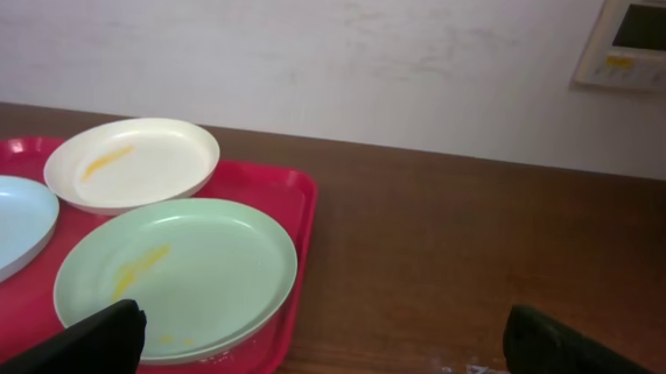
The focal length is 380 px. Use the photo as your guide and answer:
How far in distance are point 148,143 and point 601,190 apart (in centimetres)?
66.1

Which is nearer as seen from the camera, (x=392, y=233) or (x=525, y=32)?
(x=392, y=233)

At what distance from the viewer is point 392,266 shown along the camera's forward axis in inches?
14.99

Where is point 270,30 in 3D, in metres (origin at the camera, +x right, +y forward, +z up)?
(-0.093, 0.550, 0.230)

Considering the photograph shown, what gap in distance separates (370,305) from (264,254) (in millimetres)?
108

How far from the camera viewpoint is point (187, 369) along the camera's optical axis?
0.852ft

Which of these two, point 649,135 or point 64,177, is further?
point 649,135

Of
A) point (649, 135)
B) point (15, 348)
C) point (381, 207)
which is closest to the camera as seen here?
point (15, 348)

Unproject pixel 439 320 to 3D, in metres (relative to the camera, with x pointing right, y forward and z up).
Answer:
(0.091, 0.327, -0.115)

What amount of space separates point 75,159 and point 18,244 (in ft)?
0.444

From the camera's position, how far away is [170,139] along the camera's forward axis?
19.72 inches

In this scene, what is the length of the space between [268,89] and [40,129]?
1.130 feet

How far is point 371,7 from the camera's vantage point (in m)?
0.532

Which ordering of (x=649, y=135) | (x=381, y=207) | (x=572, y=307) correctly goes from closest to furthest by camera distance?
(x=572, y=307) < (x=381, y=207) < (x=649, y=135)

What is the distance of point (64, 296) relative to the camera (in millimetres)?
276

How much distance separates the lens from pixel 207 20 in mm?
545

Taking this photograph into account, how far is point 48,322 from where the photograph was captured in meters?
0.276

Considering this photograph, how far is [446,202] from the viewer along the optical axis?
1.636 ft

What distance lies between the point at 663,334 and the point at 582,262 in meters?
0.093

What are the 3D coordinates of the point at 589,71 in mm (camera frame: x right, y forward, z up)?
(371, 552, 167)

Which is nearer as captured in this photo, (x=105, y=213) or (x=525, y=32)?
(x=105, y=213)

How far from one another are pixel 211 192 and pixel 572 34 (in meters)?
0.539

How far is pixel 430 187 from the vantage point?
52.9cm
